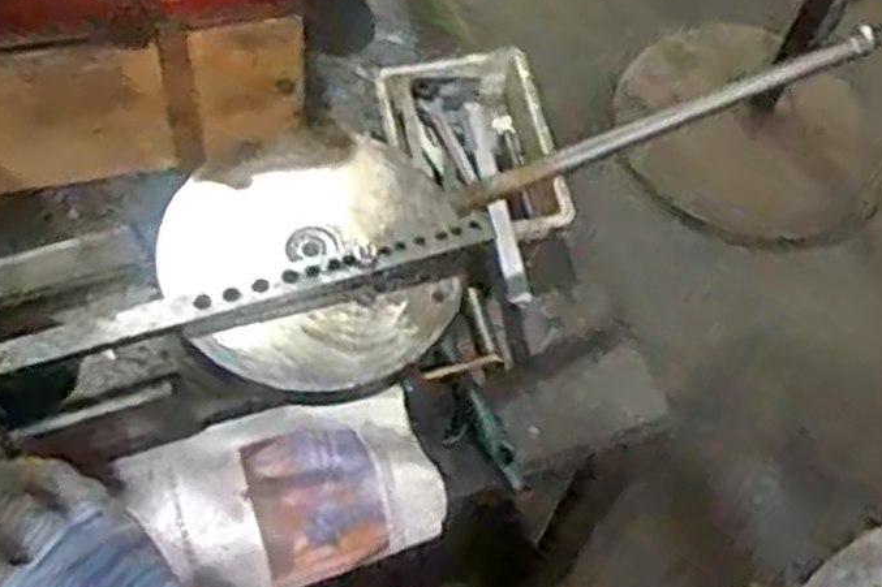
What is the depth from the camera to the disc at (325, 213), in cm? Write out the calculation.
Opposite edges: (157, 280), (464, 280)
Physical size across the line of sight ~ 19.3 cm
Size in pixels = 464 - 157 = 307 px
Focal length ~ 1040 px
Depth = focal length * physical size / size in pixels = 1040 * 19.3 / 307 = 65.4 cm
